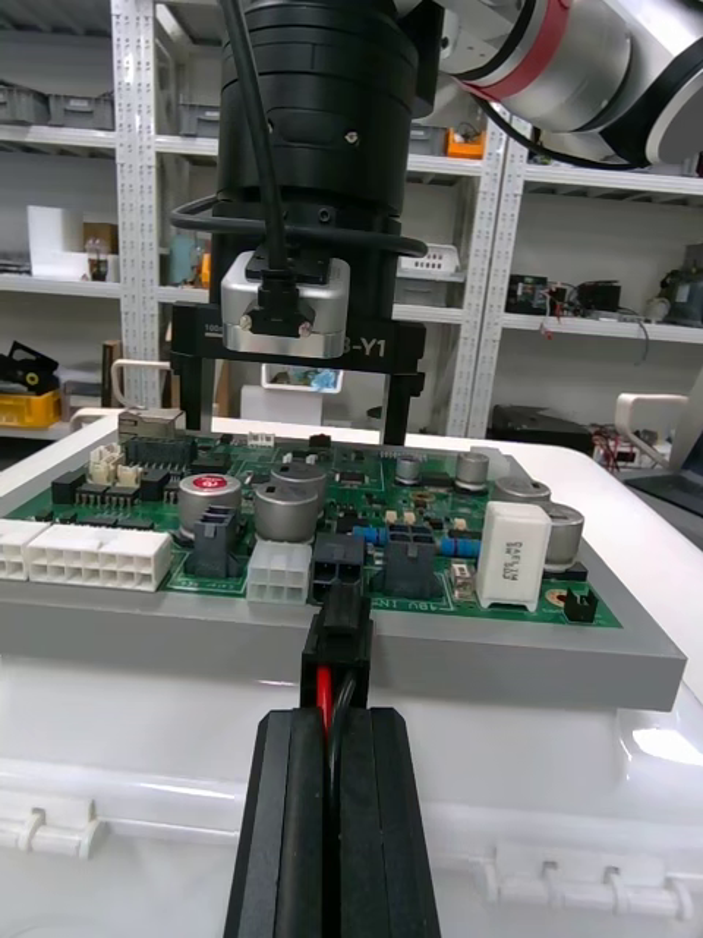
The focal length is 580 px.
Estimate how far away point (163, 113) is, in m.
2.23
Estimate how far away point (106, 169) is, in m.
2.52
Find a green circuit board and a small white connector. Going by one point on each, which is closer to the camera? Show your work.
Green circuit board: at (365, 487), depth ~ 22.7 cm
Small white connector: at (271, 572), depth ~ 14.3 cm
Comparison: 14.3 < 22.7
Closer to the camera: small white connector
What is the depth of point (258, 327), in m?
0.17
